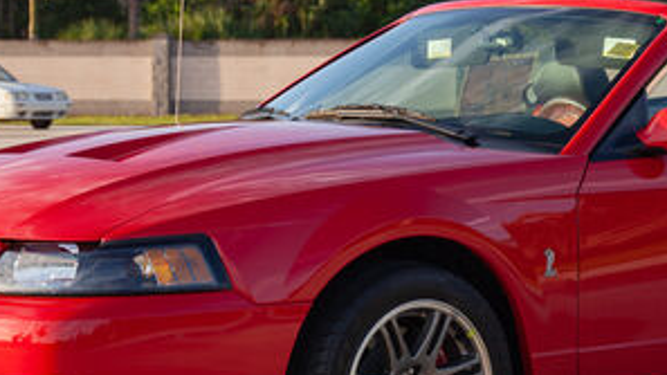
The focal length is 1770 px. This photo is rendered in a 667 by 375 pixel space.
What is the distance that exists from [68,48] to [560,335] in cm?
5149

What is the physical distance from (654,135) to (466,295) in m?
0.81

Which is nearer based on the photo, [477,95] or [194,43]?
[477,95]

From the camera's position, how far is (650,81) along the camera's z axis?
215 inches

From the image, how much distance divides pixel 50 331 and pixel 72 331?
56 millimetres

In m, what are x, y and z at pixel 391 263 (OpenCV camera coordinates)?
(0.16, 0.21, 4.89)

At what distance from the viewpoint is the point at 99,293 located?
4465 mm

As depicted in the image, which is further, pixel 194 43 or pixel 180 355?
pixel 194 43

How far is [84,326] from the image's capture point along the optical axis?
4411 mm

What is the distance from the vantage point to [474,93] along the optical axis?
5617 millimetres

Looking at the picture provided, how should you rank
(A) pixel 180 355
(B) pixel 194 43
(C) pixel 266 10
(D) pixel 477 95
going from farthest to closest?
(C) pixel 266 10, (B) pixel 194 43, (D) pixel 477 95, (A) pixel 180 355

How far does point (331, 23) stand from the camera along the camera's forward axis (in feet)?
212

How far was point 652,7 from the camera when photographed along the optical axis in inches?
226

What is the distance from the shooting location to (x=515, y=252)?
500cm

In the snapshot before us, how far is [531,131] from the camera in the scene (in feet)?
17.5

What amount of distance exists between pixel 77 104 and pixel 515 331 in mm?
51295

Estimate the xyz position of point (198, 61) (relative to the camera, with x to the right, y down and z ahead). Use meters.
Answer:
(-4.10, -3.84, 54.72)

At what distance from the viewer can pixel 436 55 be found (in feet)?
19.5

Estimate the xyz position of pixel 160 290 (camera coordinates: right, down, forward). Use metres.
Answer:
(-0.43, 0.26, 4.49)

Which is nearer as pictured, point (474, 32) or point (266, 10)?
point (474, 32)

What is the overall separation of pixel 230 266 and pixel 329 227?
0.30m

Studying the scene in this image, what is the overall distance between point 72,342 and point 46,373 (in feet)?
0.35

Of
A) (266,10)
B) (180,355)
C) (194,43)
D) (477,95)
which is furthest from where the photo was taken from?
(266,10)
